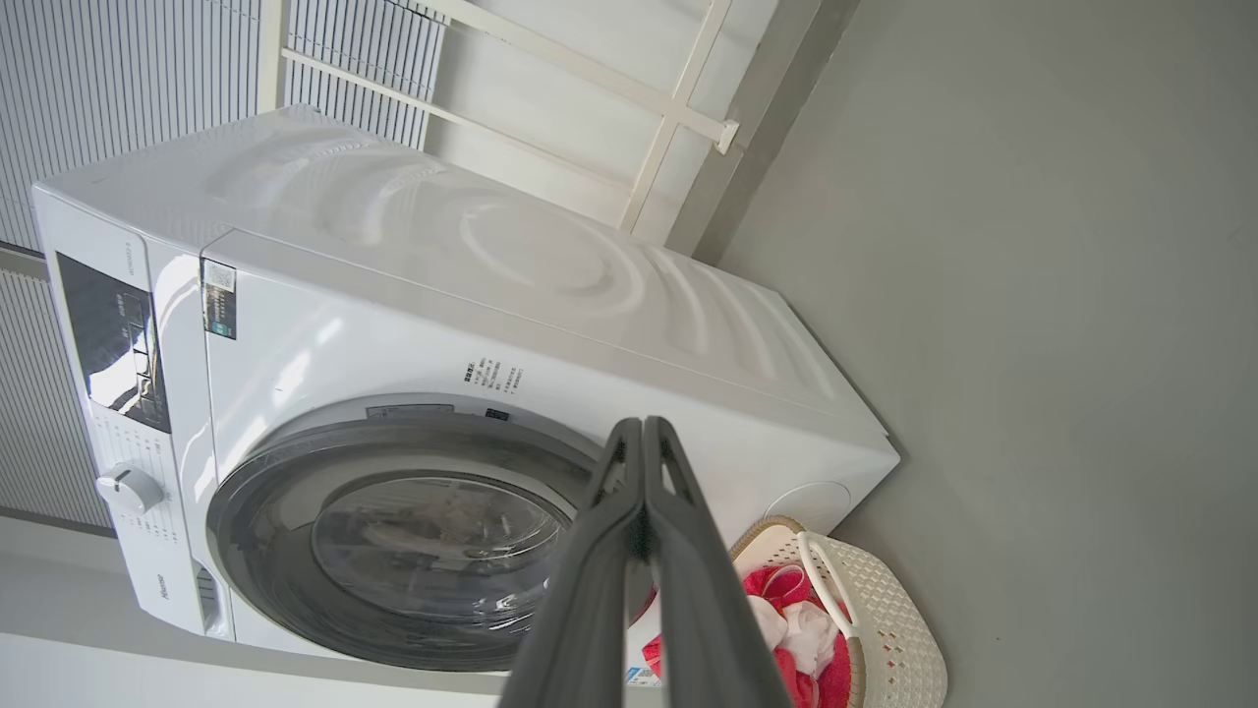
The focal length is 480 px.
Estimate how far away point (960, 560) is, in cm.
48.4
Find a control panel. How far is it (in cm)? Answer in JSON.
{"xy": [113, 345], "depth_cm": 40.1}
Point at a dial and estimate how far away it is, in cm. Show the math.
Pixel: (128, 489)
Edges: (110, 468), (148, 510)
Size in the image = √((148 - 110)² + (510 - 468)²) = 57 px
True size ≈ 5.7 cm
Depth = focal length · true size / size in the image = 480 · 5.7 / 57 = 48.0 cm
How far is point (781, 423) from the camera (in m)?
0.51
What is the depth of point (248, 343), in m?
0.41
